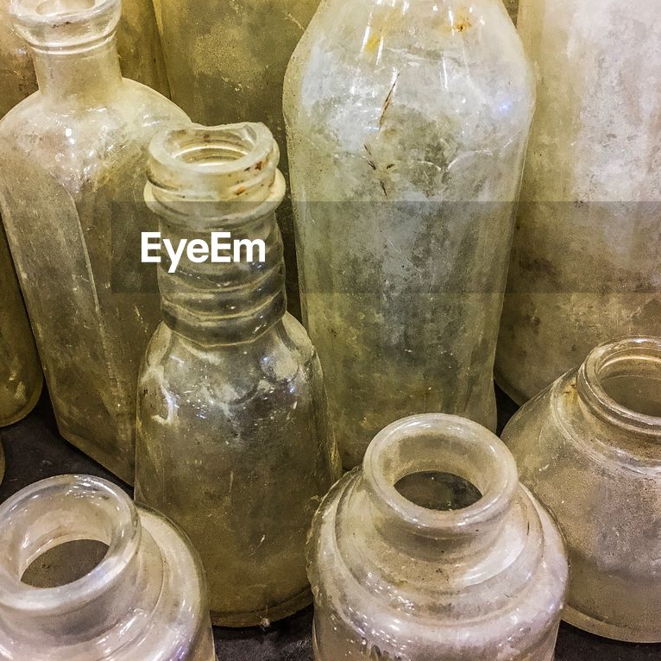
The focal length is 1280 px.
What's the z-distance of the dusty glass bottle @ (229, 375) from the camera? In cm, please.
30.5 centimetres.
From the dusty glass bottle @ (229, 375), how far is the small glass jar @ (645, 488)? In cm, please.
10.4 centimetres.
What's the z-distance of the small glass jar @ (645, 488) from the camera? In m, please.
0.306 metres.
